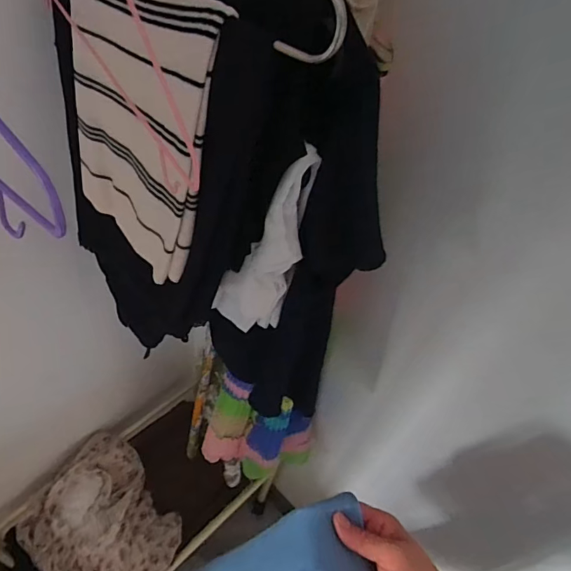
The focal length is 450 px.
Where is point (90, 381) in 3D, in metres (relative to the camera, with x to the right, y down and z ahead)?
(-0.500, 0.243, 1.109)

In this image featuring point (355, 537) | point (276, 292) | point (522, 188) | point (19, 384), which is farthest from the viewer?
point (19, 384)

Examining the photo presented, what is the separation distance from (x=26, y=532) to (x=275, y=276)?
0.956 meters

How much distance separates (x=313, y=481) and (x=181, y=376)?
44.9 centimetres

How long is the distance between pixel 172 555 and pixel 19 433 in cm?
44.6

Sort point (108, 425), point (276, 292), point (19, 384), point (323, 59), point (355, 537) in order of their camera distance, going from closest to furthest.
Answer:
point (323, 59) < point (355, 537) < point (276, 292) < point (19, 384) < point (108, 425)

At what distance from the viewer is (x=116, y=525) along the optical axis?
102.5 centimetres

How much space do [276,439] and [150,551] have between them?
410mm

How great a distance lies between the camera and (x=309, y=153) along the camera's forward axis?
0.411m

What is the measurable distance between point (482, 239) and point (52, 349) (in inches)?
36.87

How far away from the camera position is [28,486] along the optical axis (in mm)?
1031

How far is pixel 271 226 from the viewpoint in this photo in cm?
44.8

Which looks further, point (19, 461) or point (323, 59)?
point (19, 461)

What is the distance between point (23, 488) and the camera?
1.022 meters

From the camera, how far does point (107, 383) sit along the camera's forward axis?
3.745ft

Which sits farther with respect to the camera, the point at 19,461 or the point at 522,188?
the point at 19,461

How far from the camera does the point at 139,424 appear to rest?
121.4cm

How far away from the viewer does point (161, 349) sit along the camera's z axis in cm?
121.2

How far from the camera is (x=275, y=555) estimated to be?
1.346 feet

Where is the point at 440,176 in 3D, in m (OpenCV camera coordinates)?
(0.188, -0.136, 0.568)

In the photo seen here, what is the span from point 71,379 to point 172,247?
813 mm

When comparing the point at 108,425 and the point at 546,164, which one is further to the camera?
the point at 108,425

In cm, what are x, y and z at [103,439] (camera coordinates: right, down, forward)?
(-47.4, 39.5, 113.3)
